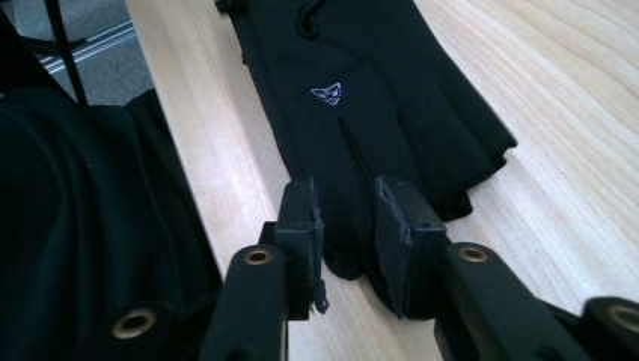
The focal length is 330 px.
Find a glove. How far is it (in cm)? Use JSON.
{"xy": [379, 112], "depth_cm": 16.1}
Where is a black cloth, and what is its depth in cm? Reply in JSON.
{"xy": [104, 244], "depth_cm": 18.5}
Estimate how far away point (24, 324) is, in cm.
15.1
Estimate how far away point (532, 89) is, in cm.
17.7
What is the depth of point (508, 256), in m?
0.148
